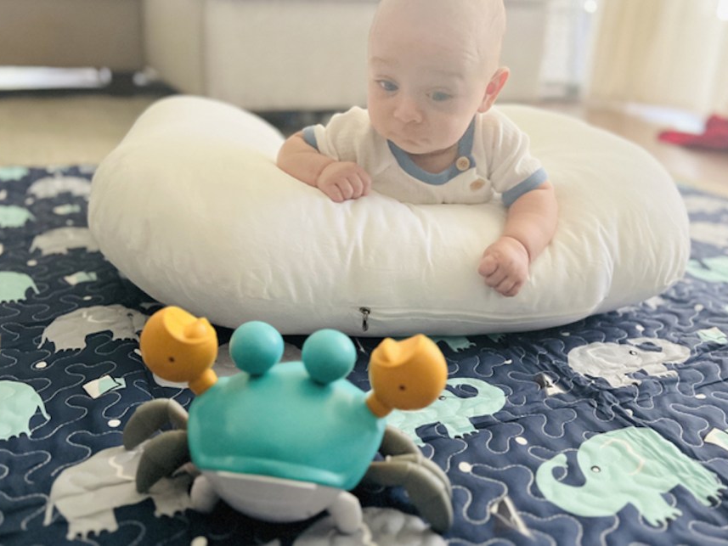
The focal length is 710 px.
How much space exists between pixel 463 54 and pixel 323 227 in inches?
10.3

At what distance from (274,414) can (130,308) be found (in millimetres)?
489

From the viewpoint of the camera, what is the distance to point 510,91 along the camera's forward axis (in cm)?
265

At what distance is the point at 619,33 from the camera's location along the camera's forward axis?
305cm

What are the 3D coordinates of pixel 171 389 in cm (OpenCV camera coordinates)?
(-21, 13, 79)

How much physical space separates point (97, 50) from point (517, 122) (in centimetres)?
198

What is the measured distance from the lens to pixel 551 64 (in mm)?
3315

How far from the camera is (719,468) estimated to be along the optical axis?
2.32 ft

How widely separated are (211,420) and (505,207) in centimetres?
58

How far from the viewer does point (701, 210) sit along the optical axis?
1626 millimetres

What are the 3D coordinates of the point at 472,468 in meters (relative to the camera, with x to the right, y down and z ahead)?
(0.11, 0.19, 0.69)

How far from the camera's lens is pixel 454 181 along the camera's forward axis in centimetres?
98

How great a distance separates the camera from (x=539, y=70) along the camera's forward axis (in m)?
2.66

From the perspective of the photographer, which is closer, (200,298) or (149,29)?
(200,298)

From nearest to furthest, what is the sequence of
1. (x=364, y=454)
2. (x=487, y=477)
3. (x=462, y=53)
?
(x=364, y=454) < (x=487, y=477) < (x=462, y=53)

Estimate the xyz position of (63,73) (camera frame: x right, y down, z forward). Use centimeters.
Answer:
(-129, -86, 307)

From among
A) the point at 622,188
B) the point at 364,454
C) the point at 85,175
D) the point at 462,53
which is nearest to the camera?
the point at 364,454

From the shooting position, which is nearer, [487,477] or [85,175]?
[487,477]

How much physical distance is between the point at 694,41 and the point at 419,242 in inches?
93.2

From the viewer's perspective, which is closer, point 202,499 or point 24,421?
point 202,499

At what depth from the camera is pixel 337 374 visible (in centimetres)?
58

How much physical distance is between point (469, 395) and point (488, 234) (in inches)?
8.9

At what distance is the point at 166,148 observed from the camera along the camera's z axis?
983 mm
